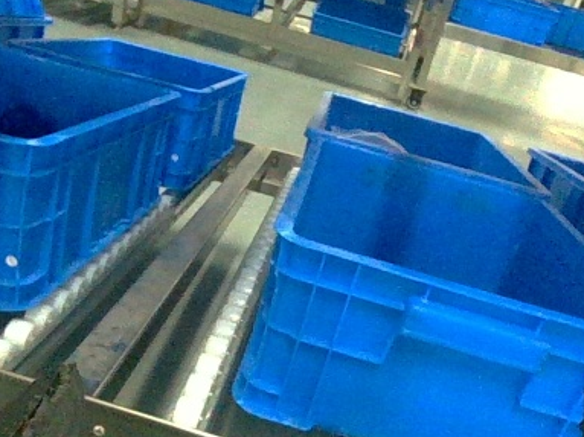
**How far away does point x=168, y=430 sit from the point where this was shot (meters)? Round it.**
0.45

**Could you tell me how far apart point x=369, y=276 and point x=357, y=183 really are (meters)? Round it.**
0.44

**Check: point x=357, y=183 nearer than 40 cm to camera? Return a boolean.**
false

